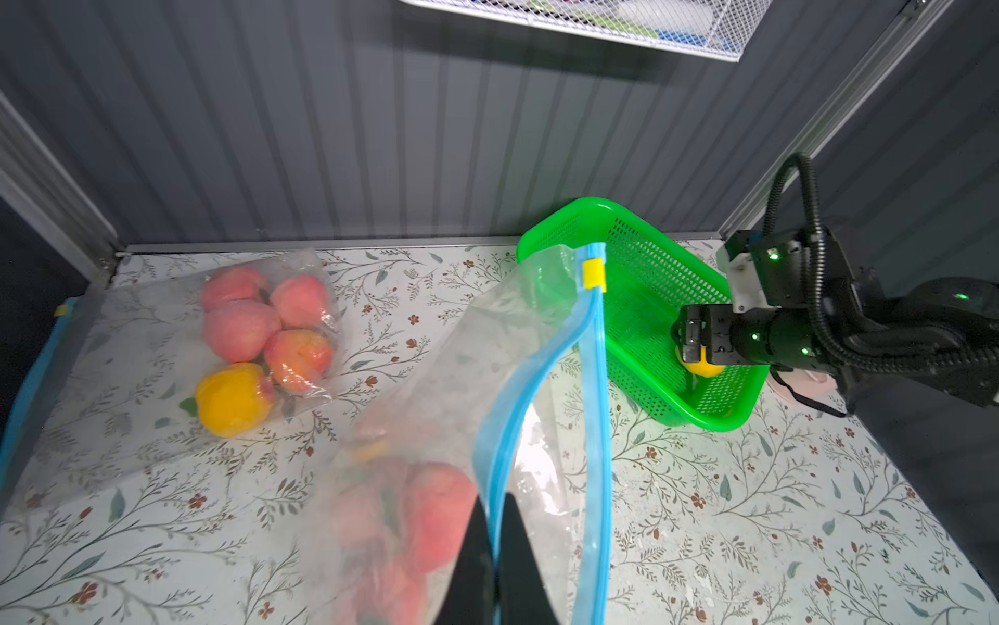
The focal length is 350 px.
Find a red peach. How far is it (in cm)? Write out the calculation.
Pixel: (237, 330)
Opposite edges: (217, 307), (262, 348)
Span in the image = √((262 − 217)² + (348 − 307)²) = 61 px
Physical span ≈ 6.9 cm
Depth = focal length × physical span / span in the image = 350 × 6.9 / 61 = 39.6 cm
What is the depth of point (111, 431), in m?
0.38
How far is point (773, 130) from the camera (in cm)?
65.7
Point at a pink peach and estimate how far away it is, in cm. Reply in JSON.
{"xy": [296, 298], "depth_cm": 44.4}
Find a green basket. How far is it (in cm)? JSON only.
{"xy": [661, 278], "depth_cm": 62.5}
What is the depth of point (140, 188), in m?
0.47
